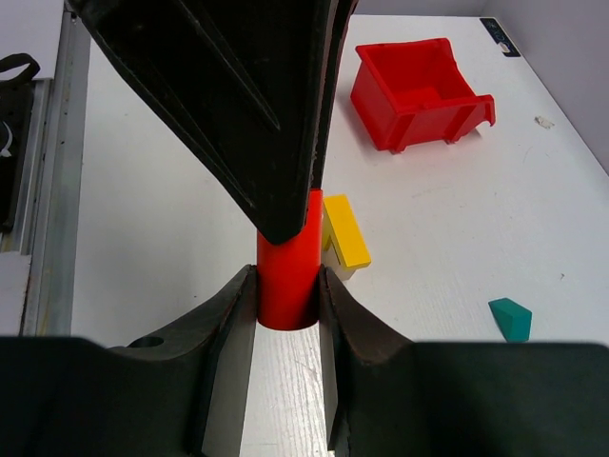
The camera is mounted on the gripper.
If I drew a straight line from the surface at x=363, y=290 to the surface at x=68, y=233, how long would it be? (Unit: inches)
12.2 in.
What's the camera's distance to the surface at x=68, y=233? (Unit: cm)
37.9 cm.
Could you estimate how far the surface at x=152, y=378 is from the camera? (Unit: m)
0.047 m.
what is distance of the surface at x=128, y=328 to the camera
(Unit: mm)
338 mm.
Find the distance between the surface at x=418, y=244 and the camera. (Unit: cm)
42.9 cm.
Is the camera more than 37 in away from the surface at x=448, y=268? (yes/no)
No.
